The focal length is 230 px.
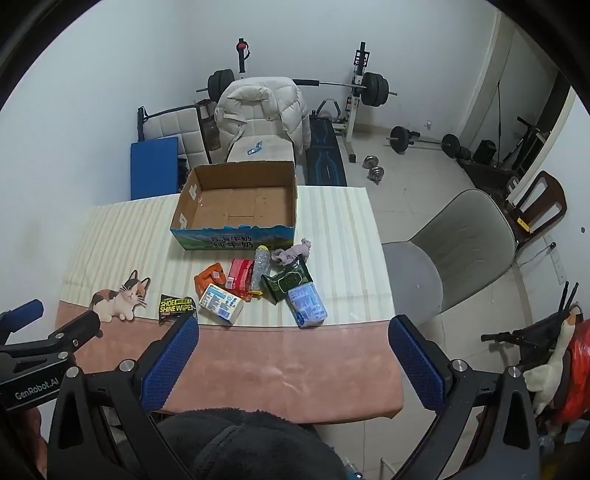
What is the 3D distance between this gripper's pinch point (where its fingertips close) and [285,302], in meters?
0.468

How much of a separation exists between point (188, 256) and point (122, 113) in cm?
91.2

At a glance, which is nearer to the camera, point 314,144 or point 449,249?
point 449,249

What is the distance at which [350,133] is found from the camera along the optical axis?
1.855m

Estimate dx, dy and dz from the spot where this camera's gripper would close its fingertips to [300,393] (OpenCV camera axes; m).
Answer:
(0.014, 0.298, 0.347)

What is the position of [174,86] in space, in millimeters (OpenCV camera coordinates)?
(-863, -1201, 1145)

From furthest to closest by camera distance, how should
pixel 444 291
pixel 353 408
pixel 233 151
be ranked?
pixel 233 151, pixel 444 291, pixel 353 408

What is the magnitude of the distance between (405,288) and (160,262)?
97.1cm

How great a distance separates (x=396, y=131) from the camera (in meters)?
1.836

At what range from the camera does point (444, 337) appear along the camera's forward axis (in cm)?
117.8

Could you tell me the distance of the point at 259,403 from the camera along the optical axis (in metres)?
0.461

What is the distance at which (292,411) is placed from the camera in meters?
0.447

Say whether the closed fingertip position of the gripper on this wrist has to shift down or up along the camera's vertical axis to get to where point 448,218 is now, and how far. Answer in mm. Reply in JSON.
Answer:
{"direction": "up", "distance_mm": 183}

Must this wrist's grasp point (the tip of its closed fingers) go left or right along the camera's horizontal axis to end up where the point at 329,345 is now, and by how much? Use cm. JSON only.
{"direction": "right", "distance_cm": 8.5}

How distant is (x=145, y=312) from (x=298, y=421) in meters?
0.509

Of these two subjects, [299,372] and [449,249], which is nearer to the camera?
[299,372]

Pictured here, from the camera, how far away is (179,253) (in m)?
0.640

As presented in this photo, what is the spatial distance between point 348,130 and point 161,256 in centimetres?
188.6

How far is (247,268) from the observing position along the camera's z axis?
620 millimetres

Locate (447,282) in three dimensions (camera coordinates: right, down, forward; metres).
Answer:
(0.718, 0.134, 0.892)

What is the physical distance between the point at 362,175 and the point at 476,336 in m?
1.553

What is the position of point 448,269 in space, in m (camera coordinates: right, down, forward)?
(0.711, 0.072, 0.876)

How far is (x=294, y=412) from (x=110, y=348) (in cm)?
55.9

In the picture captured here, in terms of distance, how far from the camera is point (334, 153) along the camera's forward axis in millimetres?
1627

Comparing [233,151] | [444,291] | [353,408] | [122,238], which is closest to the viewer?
[353,408]

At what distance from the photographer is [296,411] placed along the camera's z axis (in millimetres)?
449

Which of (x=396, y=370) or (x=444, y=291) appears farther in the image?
(x=444, y=291)
